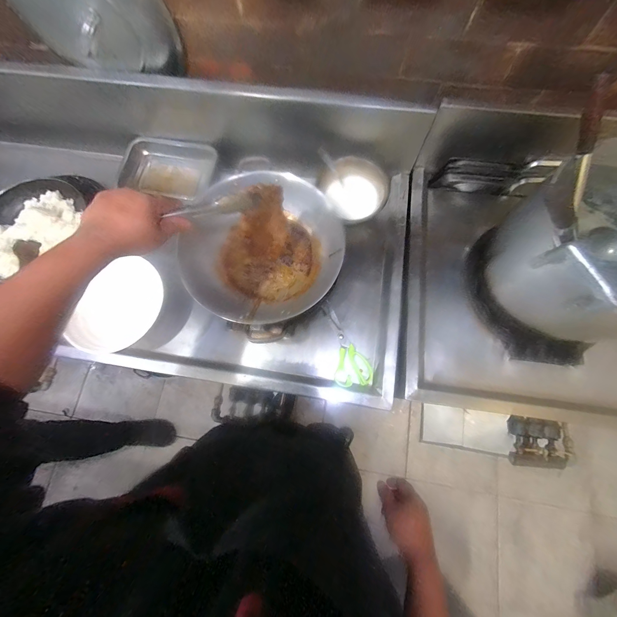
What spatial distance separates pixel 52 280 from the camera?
307 mm

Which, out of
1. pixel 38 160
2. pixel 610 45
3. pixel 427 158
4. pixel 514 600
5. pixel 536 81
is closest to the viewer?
pixel 610 45

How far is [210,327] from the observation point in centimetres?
65.7

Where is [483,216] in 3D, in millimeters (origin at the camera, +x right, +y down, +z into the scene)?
(474, -250, 743)

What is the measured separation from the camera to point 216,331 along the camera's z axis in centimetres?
65.8

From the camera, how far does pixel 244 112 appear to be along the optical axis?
75.2cm

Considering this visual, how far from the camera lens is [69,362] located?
135.6cm

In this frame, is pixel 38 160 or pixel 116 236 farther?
pixel 38 160

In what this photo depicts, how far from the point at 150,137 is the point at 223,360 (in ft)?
2.127

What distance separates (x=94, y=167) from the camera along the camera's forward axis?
2.963 feet

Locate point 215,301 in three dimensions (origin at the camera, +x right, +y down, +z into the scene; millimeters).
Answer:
(-208, -15, 613)

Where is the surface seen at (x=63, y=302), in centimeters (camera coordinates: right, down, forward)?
(-29.1, -0.7, 32.7)

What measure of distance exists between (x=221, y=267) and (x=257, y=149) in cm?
41.4

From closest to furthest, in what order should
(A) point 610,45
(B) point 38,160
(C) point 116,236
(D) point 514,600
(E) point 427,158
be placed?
(C) point 116,236 < (A) point 610,45 < (E) point 427,158 < (B) point 38,160 < (D) point 514,600

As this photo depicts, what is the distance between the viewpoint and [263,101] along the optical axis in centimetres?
73.6

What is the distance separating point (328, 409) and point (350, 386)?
0.827 meters

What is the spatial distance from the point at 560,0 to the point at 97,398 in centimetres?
199.3

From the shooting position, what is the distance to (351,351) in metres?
0.645

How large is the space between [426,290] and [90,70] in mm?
915

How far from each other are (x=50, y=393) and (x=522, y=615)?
2292mm

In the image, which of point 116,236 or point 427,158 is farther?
point 427,158

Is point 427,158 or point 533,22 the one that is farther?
point 427,158

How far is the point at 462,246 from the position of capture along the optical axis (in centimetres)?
70.7
